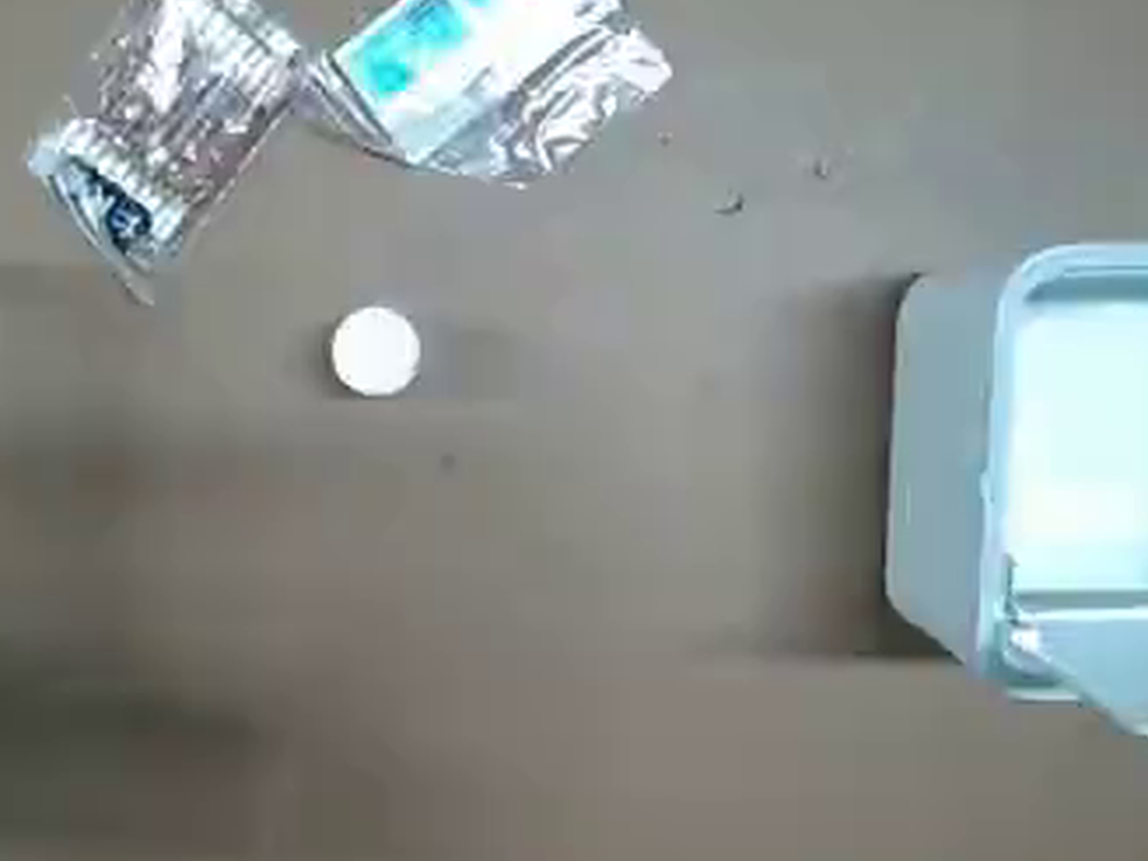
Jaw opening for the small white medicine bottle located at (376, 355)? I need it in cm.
About 3.6 cm.
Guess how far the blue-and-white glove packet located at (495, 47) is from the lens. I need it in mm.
About 516 mm.
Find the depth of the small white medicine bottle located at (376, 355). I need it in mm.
About 532 mm.
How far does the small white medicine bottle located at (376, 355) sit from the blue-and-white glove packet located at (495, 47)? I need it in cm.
About 12.5 cm.
